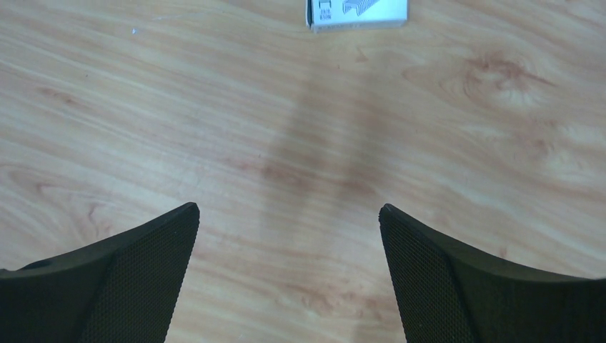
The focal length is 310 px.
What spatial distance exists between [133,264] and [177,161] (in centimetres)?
13.1

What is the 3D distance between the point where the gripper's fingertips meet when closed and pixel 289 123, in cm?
7.6

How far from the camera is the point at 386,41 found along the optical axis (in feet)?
0.642

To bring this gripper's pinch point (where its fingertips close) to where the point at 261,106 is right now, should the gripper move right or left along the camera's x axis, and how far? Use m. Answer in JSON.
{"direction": "left", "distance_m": 0.020}

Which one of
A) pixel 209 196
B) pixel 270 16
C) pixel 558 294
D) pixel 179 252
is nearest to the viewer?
pixel 558 294

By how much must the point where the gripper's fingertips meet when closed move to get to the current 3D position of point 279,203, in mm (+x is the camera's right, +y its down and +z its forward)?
(-9, 4, 68)

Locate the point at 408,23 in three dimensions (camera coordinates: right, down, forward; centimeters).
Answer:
(6.8, -9.3, 19.3)

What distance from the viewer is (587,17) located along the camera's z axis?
189 millimetres

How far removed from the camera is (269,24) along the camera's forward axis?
0.643 feet

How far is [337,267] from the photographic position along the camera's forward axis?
0.224m

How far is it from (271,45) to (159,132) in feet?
0.315

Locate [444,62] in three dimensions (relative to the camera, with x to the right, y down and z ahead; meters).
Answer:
(0.093, -0.069, 0.197)

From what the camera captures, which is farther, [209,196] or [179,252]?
[209,196]

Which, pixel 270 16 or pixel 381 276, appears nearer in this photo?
pixel 270 16

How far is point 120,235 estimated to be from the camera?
10.0cm

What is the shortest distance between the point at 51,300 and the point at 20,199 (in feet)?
0.729

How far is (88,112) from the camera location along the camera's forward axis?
8.26 inches

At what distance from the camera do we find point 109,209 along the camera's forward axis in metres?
0.222

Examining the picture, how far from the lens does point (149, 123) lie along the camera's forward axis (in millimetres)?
210

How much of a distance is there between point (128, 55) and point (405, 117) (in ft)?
0.618

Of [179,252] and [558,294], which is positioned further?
[179,252]

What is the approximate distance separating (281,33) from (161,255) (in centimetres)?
15.1

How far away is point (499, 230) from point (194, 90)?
0.762ft

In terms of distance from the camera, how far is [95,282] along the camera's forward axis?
7.5 cm

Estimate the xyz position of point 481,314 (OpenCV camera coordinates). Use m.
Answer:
(0.040, 0.032, 0.066)

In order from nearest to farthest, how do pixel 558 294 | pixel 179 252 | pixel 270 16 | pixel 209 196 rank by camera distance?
pixel 558 294 → pixel 179 252 → pixel 270 16 → pixel 209 196

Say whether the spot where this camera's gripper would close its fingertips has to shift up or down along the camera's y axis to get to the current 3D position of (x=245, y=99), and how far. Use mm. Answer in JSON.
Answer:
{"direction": "up", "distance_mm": 66}
